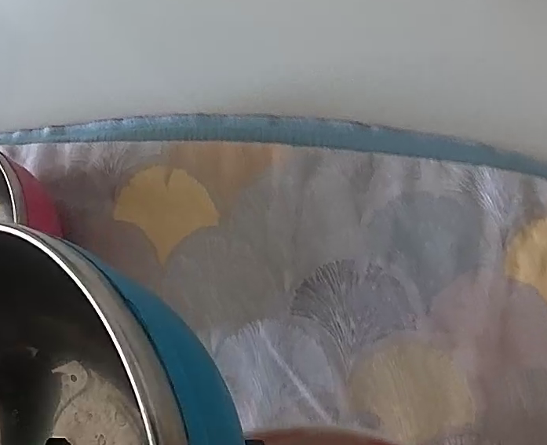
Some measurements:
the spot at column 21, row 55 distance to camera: 31 cm.
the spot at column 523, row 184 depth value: 20 cm.
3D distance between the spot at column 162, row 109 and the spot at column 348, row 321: 16 cm.
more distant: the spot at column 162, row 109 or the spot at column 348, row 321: The spot at column 162, row 109.
